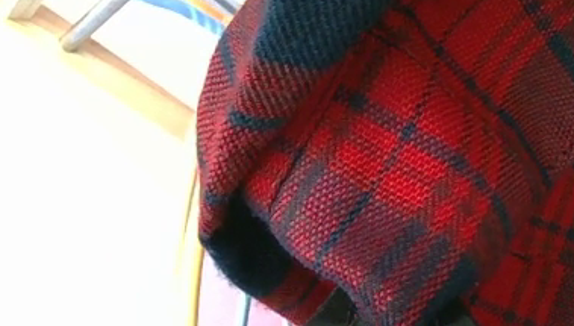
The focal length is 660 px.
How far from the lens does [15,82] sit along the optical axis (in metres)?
0.768

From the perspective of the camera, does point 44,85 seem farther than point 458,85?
Yes

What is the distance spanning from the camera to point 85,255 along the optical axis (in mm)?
786

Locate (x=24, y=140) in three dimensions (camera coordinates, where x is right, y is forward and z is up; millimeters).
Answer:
(-276, 767, 23)

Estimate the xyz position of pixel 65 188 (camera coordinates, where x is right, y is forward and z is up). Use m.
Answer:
(-0.240, 0.781, -0.030)

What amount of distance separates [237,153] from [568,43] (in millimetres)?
65

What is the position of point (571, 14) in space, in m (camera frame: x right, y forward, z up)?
(0.054, 0.119, 0.029)

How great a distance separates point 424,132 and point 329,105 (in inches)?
0.66

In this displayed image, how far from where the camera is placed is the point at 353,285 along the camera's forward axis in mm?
105

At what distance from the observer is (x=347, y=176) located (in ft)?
0.358

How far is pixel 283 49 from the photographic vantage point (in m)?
0.105

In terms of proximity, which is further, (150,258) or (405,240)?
(150,258)

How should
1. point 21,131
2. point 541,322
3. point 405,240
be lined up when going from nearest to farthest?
point 405,240 → point 541,322 → point 21,131

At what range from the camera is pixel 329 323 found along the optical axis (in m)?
0.106

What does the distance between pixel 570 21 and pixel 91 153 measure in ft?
2.393

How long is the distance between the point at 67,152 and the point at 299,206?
71.9 cm

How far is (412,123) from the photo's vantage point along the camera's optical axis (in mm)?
111

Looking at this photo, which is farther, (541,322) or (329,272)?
(541,322)

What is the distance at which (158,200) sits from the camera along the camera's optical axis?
82.6 cm

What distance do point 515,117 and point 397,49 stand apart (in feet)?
0.084

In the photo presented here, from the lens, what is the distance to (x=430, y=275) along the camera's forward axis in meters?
0.103

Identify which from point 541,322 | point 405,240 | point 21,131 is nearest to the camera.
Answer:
point 405,240
